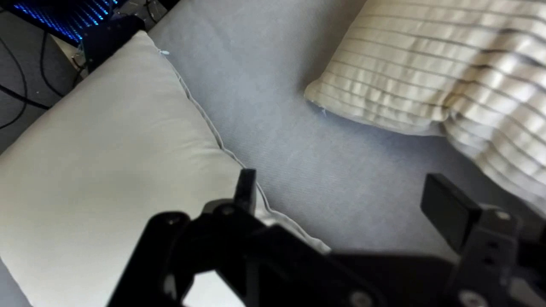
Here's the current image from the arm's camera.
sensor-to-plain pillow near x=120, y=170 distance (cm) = 28.4
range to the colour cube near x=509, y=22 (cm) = No colour cube in this image
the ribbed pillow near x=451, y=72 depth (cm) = 25.4
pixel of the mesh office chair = Can't see any mesh office chair
